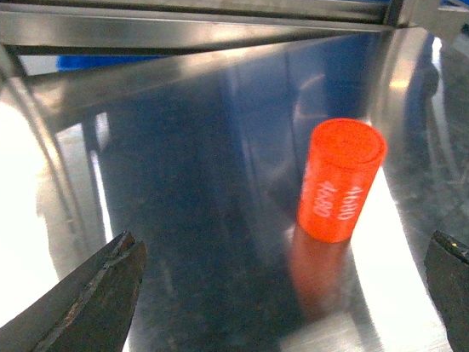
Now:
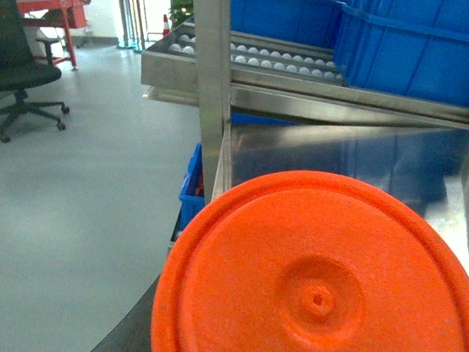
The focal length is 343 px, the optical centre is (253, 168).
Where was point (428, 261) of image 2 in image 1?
moved
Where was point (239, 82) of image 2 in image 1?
[11, 0]
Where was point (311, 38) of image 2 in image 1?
out of view
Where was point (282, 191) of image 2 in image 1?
moved
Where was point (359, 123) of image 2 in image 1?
[228, 43]
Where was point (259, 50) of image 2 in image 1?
out of view
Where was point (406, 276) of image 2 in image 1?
moved
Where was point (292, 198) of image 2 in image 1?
moved
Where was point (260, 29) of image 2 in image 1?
out of view
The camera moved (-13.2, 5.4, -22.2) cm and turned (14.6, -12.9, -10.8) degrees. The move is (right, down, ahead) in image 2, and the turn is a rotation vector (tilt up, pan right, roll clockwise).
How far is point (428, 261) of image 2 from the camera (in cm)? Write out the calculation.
In image 1: it moved, so can't triangulate
Depth by eye: about 6.8 cm
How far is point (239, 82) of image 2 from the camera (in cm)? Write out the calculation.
In image 1: (11, 0)
Lens distortion: small
Without the rotation = (11, 0) rotated by (-14.6, 12.9, 10.8) degrees = (148, 82)
Parallax in x = 148 - 239 = -91 px
Pixels from centre = 148 - 253 = -105 px
Depth = (focal length * move right - pixels from centre * move ahead) / parallax = (343 * (-13.2) - (-105) * (-22.2)) / (-91) = (-4527.6 - 2331) / (-91) = -6858.6 / (-91) = 75.4 cm
